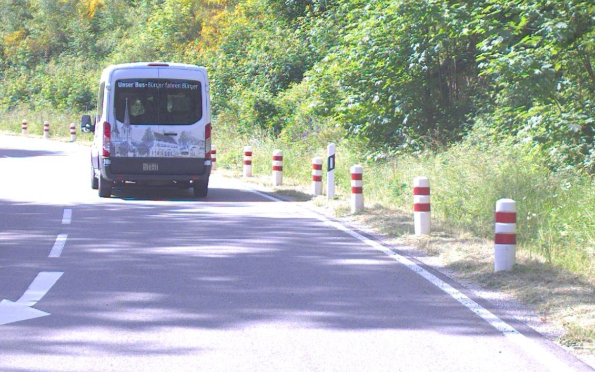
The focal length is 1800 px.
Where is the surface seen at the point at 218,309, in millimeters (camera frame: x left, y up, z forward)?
(648, -1000, 14713)

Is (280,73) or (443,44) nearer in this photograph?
(443,44)

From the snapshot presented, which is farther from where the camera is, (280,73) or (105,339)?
(280,73)

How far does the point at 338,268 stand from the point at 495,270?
171 cm

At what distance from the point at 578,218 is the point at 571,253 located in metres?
2.36

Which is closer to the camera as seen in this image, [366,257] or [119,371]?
[119,371]

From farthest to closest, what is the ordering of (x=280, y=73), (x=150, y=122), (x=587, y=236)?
(x=280, y=73) > (x=150, y=122) > (x=587, y=236)

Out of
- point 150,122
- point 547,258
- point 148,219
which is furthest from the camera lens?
point 150,122

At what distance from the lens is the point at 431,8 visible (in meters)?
32.1

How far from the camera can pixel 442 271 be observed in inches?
722

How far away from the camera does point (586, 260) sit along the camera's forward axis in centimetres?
2017

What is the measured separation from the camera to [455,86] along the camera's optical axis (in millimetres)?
38374

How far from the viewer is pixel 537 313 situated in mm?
14645

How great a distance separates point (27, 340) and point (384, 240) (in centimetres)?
1052

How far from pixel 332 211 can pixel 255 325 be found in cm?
1537

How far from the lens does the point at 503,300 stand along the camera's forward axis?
15.6m

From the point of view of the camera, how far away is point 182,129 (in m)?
31.7

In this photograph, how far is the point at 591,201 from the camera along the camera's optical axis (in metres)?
22.3

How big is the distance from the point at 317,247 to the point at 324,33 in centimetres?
4157

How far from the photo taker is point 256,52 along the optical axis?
7101 centimetres

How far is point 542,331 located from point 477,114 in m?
21.7

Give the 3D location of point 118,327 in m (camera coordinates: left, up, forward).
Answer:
(1.33, -1.04, 13.41)

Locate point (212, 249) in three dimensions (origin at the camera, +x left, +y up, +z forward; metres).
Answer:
(0.98, -0.74, 20.99)
